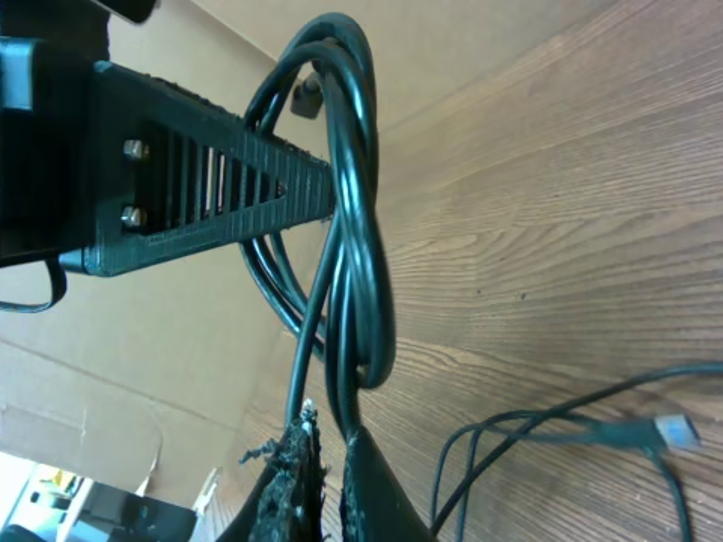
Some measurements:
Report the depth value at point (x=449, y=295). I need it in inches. Point (x=449, y=295) sits about 20.0 in away.
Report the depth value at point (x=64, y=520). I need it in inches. Point (x=64, y=520) sits about 139.6 in away.
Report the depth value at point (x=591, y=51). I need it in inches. Point (x=591, y=51) sits about 19.2 in away.
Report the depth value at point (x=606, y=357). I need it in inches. Point (x=606, y=357) sits about 12.9 in away.
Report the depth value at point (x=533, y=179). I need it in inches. Point (x=533, y=179) sits about 18.7 in away.
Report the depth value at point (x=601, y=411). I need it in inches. Point (x=601, y=411) sits about 12.3 in away.
